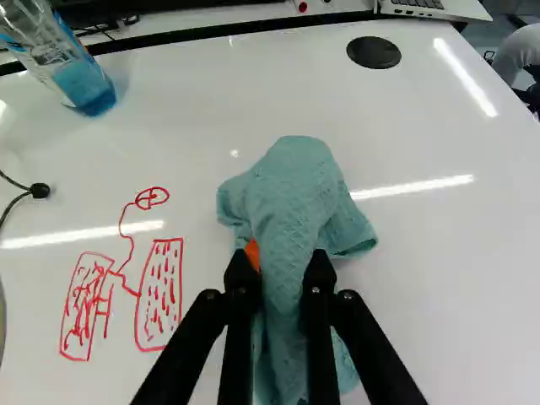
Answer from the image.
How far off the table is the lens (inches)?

8.2

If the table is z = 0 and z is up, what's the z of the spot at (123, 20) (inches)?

0.7

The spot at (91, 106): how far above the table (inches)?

0.6

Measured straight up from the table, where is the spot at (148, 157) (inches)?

0.0

